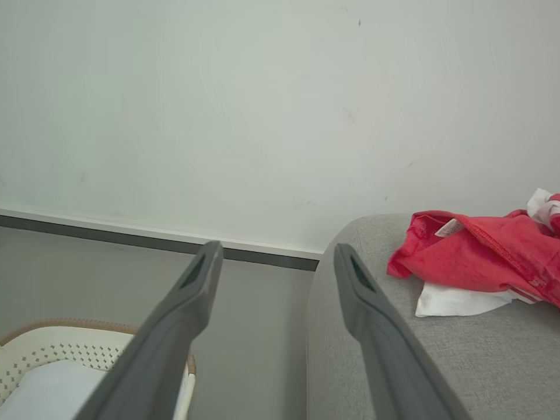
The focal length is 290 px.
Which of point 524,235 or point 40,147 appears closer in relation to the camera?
point 524,235

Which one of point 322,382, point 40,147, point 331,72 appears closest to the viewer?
point 322,382

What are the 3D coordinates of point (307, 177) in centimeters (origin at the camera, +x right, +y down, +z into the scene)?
(6.4, -7.7, 68.5)

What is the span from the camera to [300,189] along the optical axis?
70.1cm

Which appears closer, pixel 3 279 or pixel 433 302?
pixel 433 302

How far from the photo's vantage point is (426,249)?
0.929 ft

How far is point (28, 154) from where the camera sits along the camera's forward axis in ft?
2.347

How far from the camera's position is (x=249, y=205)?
2.405ft

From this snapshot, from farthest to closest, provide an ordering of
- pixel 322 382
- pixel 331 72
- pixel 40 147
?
pixel 40 147 → pixel 331 72 → pixel 322 382

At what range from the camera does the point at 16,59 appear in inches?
23.98

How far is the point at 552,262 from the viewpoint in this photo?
0.238m

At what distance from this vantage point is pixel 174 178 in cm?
71.5

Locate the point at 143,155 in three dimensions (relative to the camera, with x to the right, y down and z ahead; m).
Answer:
(-0.328, -0.131, 0.692)

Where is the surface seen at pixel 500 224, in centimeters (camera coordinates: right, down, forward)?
(21.4, 1.3, 26.8)

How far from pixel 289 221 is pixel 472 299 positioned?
0.518 metres

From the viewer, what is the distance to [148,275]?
732mm

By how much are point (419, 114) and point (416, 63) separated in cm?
9.8

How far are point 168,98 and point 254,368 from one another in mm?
593

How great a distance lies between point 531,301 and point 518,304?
0.011 meters

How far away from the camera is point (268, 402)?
1.603ft

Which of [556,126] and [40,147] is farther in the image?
[40,147]

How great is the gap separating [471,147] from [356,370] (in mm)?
575

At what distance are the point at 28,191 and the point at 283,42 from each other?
0.774 meters
